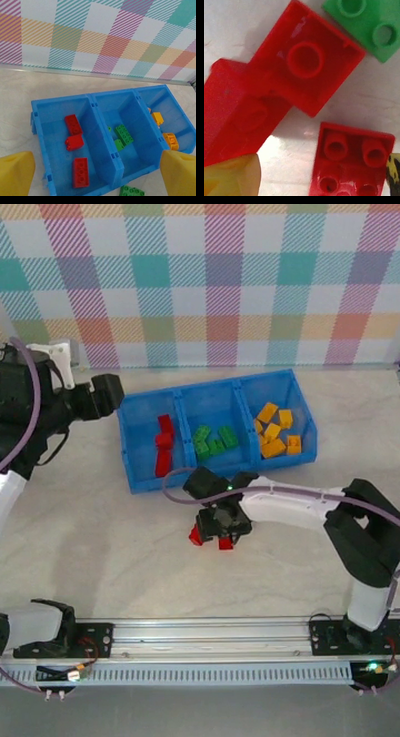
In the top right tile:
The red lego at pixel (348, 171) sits 13 mm from the gripper's fingertips.
